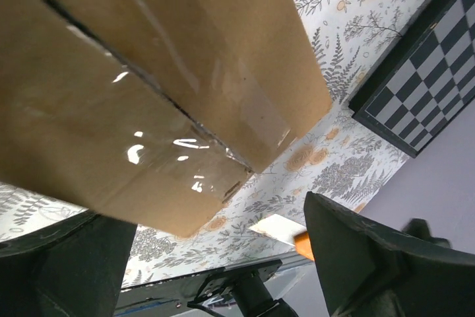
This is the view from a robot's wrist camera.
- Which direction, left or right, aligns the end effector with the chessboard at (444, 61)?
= right
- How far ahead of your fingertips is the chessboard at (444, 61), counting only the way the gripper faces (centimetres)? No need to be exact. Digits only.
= 25
